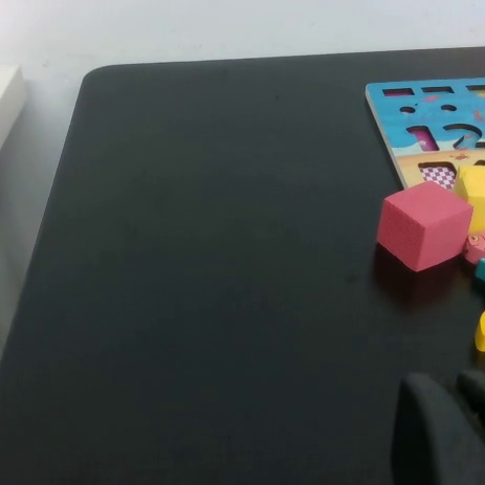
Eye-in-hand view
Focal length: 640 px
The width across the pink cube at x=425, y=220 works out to 5.2 cm.
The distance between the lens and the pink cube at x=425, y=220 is 38.0 cm.
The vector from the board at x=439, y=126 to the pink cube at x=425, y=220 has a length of 18.2 cm.
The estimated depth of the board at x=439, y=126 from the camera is 52.8 cm.
